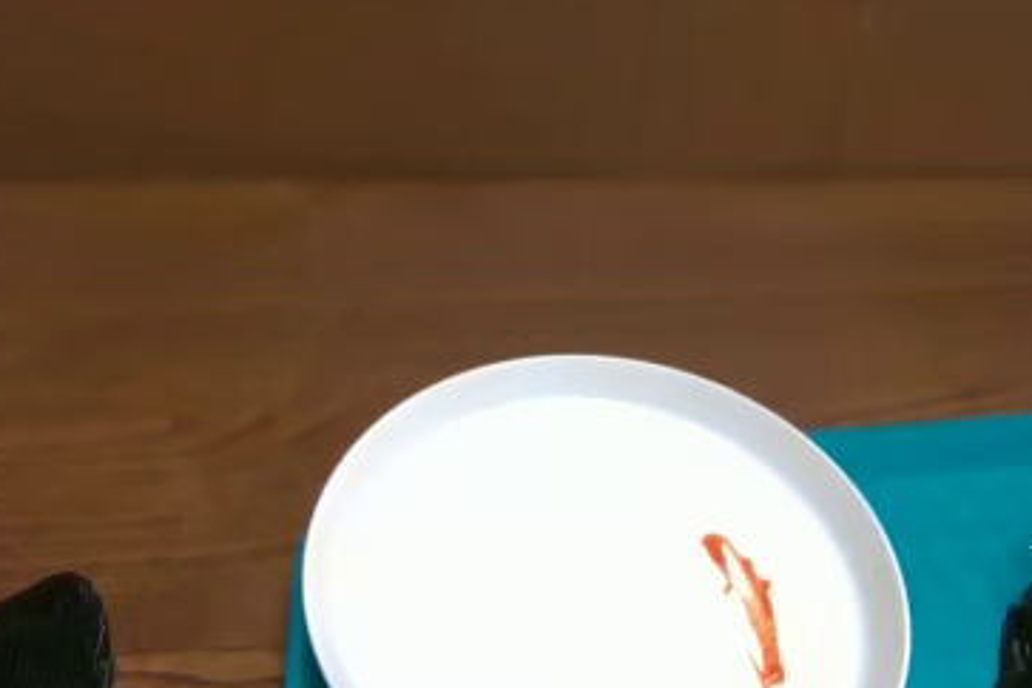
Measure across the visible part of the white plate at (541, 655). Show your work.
True size ≈ 18.5 cm
Opposite edges: (302, 584), (899, 577)
Apparent size = √((899 - 302)² + (584 - 577)²) = 597 px
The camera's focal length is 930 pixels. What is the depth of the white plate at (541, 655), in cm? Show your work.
Depth = focal length × true size / apparent size = 930 × 18.5 / 597 = 28.8 cm
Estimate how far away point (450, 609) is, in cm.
29.1
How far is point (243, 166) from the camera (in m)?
0.591
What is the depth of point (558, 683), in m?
0.274
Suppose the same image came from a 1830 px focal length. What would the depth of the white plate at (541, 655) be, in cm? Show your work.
Depth = focal length × true size / apparent size = 1830 × 18.5 / 597 = 56.7 cm
